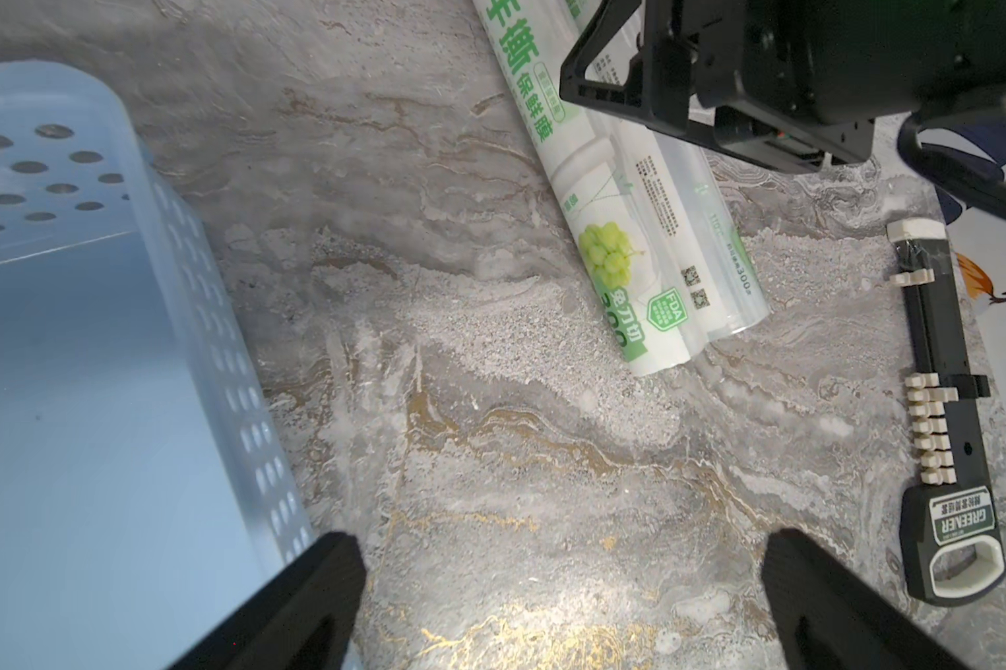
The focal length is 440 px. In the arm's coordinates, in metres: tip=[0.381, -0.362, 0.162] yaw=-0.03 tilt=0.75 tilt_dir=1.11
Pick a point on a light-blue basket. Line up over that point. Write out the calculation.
Light-blue basket: at (123, 515)
Going straight down, the gripper lands at: (460, 469)
Offset right in the picture: about -0.134 m
Offset up in the picture: about -0.011 m
Picture right, in the arm's axes = (cos(yaw), sin(yaw)) = (cos(-0.03), sin(-0.03)) = (1.000, -0.030)
Picture up, in the arm's axes = (-sin(yaw), cos(yaw)) = (0.030, 1.000)
Move = offset right * picture right + offset up * picture up = -0.134 * (1.000, -0.030) + (-0.011) * (0.030, 1.000) = (-0.134, -0.007) m
Target = tip + move = (0.381, -0.362) + (-0.134, -0.007) = (0.247, -0.369) m
Distance to move = sqrt((-0.134)^2 + (-0.007)^2) = 0.134 m
Lined up before moving (within 0.02 m)? 0.134 >= 0.02, so no
